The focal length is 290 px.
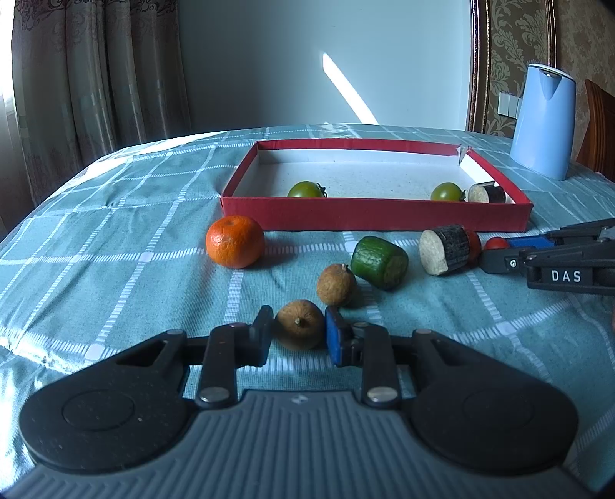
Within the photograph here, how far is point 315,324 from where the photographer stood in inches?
5.45

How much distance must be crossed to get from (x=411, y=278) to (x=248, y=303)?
118 millimetres

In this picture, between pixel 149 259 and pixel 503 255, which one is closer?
pixel 503 255

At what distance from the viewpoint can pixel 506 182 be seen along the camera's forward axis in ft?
0.904

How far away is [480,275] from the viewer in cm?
19.4

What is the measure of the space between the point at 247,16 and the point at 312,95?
46.2cm

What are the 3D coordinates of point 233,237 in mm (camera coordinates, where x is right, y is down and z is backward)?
(-46, -4, -198)

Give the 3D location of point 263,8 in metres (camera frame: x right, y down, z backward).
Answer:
(-0.147, -0.964, -0.872)

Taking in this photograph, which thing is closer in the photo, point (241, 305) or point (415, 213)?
point (241, 305)

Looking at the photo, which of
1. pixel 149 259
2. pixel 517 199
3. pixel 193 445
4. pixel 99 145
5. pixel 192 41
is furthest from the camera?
pixel 192 41

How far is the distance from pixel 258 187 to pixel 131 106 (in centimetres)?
82.9

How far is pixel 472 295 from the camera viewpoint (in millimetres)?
178

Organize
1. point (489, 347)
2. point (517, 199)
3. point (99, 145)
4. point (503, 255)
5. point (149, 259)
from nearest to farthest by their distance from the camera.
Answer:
1. point (489, 347)
2. point (503, 255)
3. point (149, 259)
4. point (517, 199)
5. point (99, 145)

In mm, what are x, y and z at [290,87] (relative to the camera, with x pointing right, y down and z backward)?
(-39, -646, -1062)

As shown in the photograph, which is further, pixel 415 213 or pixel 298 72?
pixel 298 72

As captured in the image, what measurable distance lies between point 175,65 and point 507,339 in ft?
4.637

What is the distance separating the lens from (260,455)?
4.3 centimetres

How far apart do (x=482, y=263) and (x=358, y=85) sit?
1.031m

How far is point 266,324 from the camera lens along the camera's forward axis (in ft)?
0.391

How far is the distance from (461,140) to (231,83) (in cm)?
97.3

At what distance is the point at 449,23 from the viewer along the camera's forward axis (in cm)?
74.3

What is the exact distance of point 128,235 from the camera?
0.256 metres

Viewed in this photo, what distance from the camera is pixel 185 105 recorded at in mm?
1144
